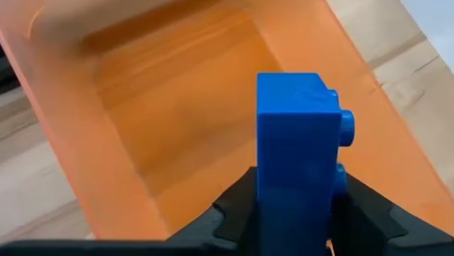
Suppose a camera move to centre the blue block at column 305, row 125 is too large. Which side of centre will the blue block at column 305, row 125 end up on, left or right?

Left

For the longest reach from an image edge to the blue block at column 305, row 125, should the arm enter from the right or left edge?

Left

